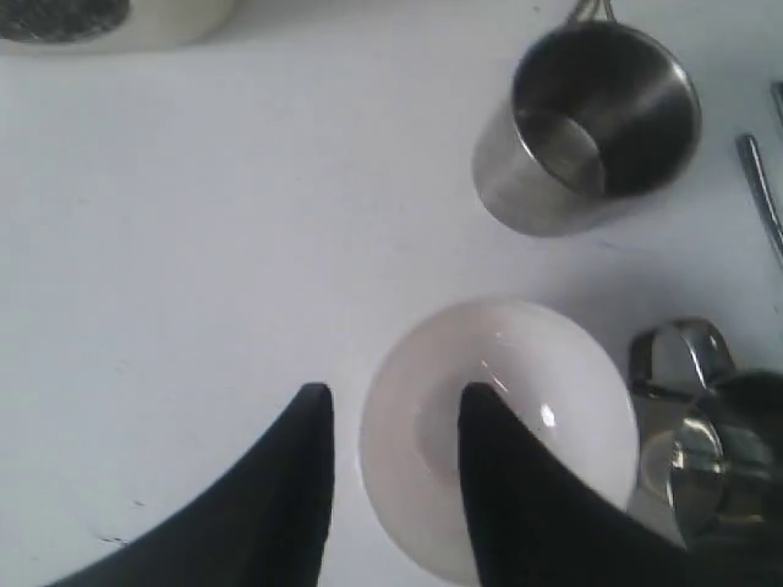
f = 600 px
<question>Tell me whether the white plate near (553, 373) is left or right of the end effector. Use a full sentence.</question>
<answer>The white plate near (553, 373) is positioned to the gripper's right.</answer>
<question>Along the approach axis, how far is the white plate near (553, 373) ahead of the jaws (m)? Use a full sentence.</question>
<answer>Ignoring sideways offset, the white plate near (553, 373) is ahead of the fingertips along the gripper's axis by 0.154 meters.</answer>
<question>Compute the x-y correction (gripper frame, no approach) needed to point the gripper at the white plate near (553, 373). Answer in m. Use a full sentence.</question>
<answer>In gripper coordinates, pointing the fingers straight at the white plate near (553, 373) calls for a shift of 0.078 meters to the right and 0.079 meters down.</answer>
